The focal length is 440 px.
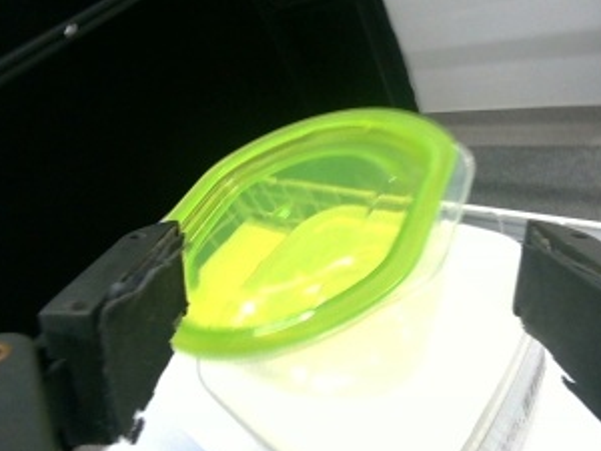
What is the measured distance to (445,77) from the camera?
5.690 ft

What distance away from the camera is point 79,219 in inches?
42.52

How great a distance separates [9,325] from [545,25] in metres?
1.758

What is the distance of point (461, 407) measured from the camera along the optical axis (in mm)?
131

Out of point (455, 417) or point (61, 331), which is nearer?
point (61, 331)

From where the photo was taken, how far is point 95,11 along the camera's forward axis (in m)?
1.010

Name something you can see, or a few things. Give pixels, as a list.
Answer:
- translucent green lid (321, 237)
- clear white container (361, 405)

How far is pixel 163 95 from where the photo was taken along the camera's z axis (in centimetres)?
116.6

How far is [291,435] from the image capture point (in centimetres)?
14.8

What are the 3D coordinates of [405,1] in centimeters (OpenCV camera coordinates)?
(39.4, -84.0, 159.9)

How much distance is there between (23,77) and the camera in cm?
93.9

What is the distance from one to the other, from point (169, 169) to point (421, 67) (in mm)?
1135

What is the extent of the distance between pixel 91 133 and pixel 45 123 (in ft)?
0.328

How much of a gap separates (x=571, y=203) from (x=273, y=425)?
1412 millimetres

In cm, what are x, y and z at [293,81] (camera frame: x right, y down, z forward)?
(-2.2, -48.6, 146.1)

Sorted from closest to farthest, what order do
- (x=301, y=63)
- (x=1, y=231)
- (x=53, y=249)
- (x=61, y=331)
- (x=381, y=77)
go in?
(x=61, y=331) < (x=1, y=231) < (x=53, y=249) < (x=381, y=77) < (x=301, y=63)

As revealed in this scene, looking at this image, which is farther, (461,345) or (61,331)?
(461,345)

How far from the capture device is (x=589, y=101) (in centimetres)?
147.0
